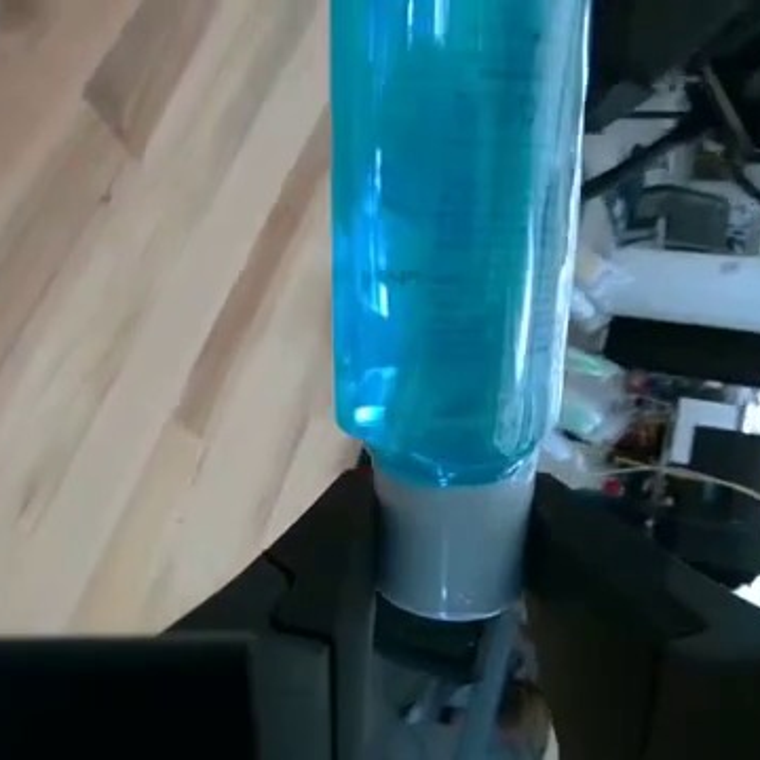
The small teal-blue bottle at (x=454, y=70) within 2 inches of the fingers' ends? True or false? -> false
